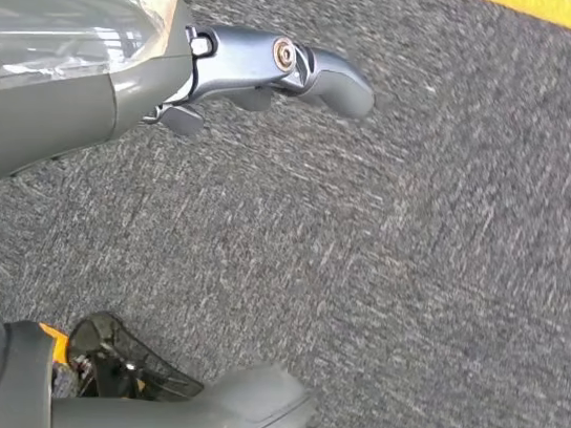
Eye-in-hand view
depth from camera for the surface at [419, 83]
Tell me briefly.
The distance between the lens and the surface at [419, 83] is 62.6 cm.
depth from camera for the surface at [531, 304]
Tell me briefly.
The distance between the lens and the surface at [531, 304] is 60.8 cm.
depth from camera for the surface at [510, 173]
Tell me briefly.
The distance between the lens and the surface at [510, 173] is 61.1 cm.
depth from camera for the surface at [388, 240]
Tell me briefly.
The distance between the lens and the surface at [388, 240] is 62.9 cm.
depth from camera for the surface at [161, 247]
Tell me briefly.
The distance between the lens and the surface at [161, 247] is 66.7 cm.
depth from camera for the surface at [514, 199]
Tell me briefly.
The distance between the lens and the surface at [514, 199] is 61.0 cm.
